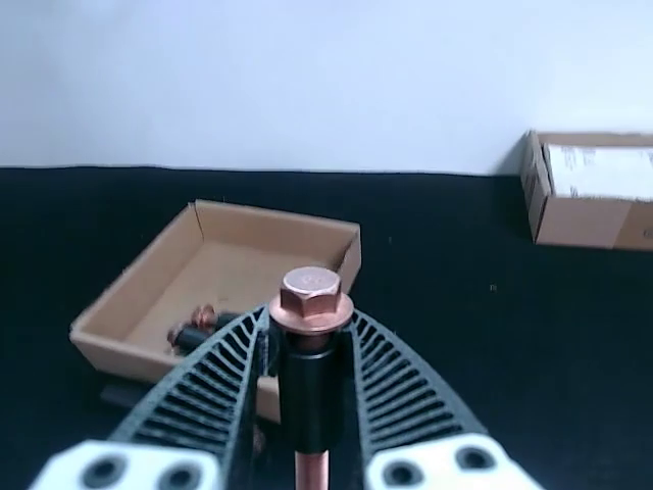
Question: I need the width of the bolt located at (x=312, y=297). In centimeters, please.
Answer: I'd estimate 1.6 cm.

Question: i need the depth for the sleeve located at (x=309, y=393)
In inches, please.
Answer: That's 4.9 in.

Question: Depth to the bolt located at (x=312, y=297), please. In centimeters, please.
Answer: 11.9 cm.

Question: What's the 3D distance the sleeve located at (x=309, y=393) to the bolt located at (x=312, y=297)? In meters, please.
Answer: I'd say 0.027 m.

